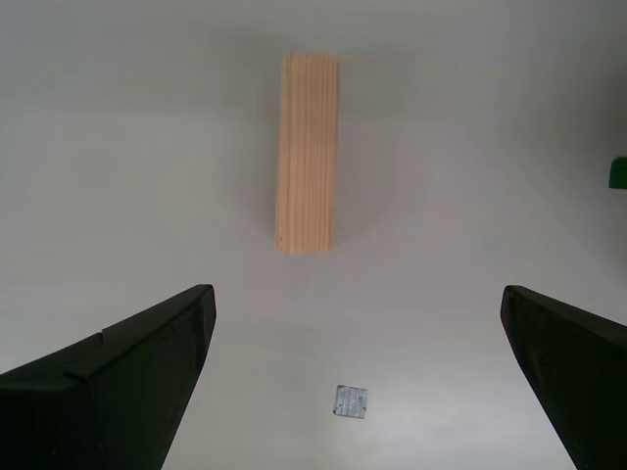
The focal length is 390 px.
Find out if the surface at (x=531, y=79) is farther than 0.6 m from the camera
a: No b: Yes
a

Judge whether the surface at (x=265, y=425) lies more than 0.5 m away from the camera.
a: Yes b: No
b

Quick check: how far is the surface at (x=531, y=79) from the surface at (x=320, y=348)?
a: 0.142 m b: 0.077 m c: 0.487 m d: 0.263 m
d

